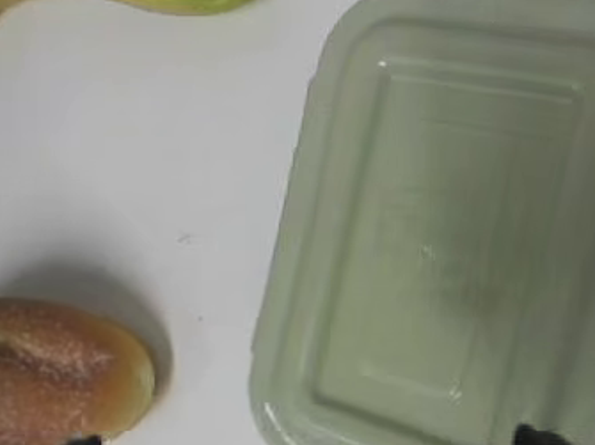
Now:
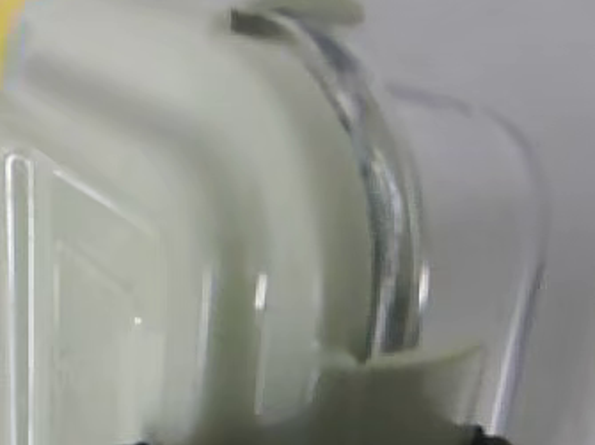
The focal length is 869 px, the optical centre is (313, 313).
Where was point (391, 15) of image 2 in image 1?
[327, 1]
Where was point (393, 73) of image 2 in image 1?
[326, 36]
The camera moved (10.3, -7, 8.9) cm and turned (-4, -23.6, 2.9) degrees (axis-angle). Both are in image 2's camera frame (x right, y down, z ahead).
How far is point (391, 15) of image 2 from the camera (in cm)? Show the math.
Same point in image 1: (327, 1)
Lens distortion: small
With the camera's turn undone = (327, 1) rotated by (4, 23.6, -2.9) degrees = (695, -115)
Shift in x = 695 − 391 = 304 px
Pixels from centre = 695 − 313 = 382 px
Depth = (focal length × move right − pixels from centre × move ahead) ÷ shift = (869 × 10.3 − 382 × 8.9) ÷ 304 = (8950.7 − 3399.8) ÷ 304 = 5550.9 ÷ 304 = 18.3 cm
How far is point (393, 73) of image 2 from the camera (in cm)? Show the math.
Same point in image 1: (326, 36)
Lens distortion: small
With the camera's turn undone = (326, 36) rotated by (4, 23.6, -2.9) degrees = (696, -74)
Shift in x = 696 − 393 = 303 px
Pixels from centre = 696 − 313 = 383 px
Depth = (focal length × move right − pixels from centre × move ahead) ÷ shift = (869 × 10.3 − 383 × 8.9) ÷ 303 = (8950.7 − 3408.7) ÷ 303 = 5542 ÷ 303 = 18.3 cm
